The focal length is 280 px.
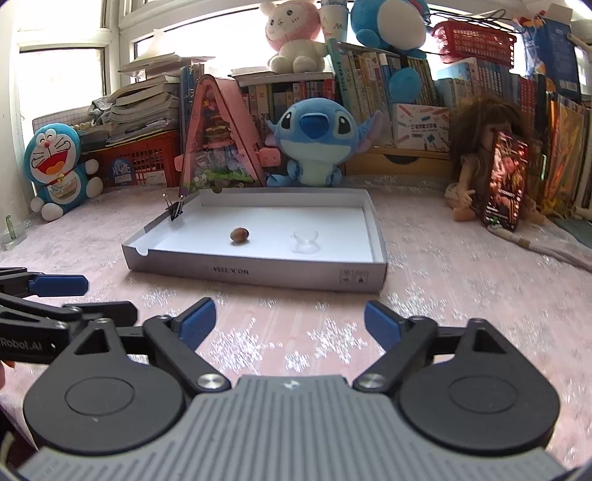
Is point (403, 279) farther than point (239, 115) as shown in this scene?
No

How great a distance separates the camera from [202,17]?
609 mm

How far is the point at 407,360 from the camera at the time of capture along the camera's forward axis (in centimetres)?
6.3

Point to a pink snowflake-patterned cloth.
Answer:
(463,296)

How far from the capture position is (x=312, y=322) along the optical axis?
0.754 ft

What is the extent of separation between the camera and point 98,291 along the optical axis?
0.262 metres

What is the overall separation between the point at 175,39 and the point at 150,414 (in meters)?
0.969

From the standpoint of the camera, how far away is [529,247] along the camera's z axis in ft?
0.978

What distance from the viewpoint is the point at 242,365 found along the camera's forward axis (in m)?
0.189

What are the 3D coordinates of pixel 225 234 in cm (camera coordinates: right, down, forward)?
(-9.5, -0.2, 38.1)

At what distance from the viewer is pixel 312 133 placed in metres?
0.427

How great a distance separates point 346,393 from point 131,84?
705 millimetres

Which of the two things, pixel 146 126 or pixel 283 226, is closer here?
pixel 283 226

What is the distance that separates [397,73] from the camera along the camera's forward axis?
47.7 centimetres

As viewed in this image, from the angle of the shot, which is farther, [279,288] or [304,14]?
[304,14]

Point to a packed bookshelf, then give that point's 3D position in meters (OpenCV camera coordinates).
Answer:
(370, 81), at (0.170, -0.338, 0.522)

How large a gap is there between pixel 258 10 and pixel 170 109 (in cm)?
40.9

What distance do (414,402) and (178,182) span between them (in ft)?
2.144

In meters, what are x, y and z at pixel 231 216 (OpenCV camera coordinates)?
(-0.100, -0.032, 0.441)
